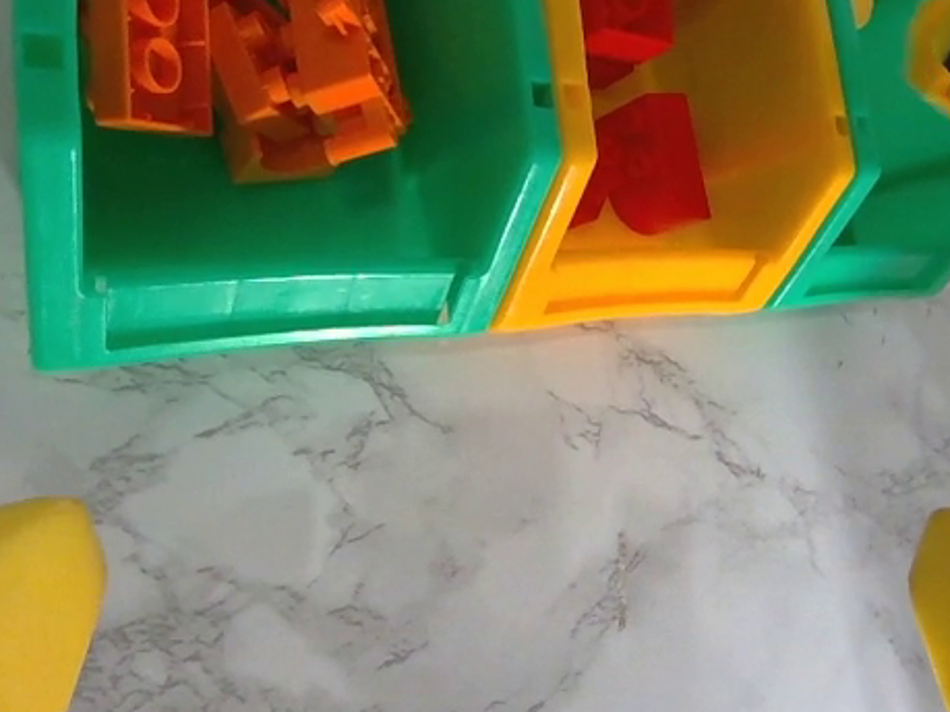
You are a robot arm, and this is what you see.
Relative to my fingers, the red bricks at pixel column 657, row 48 is on my right.
